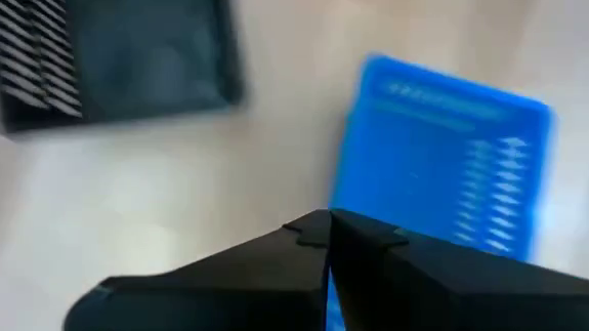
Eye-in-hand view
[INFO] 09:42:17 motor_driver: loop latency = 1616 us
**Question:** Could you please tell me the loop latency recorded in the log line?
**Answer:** The recorded loop latency is 1616 us.

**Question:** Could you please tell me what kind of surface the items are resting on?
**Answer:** A pale, light-coloured flat surface.

**Question:** Tell me the distance from the viewpoint to the spot at pixel column 170, row 218. (Unit: cm)
**Answer:** About 21.4 centimetres.

**Question:** What's the z-distance of the blue basket near column 444, row 156 from the camera? (Unit: cm)
**Answer:** About 23.7 centimetres.

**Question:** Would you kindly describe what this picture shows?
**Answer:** A blurry view from above shows a blue basket-like tray with slots and part of a dark tray on a pale surface, with black gripper fingers at the bottom edge.

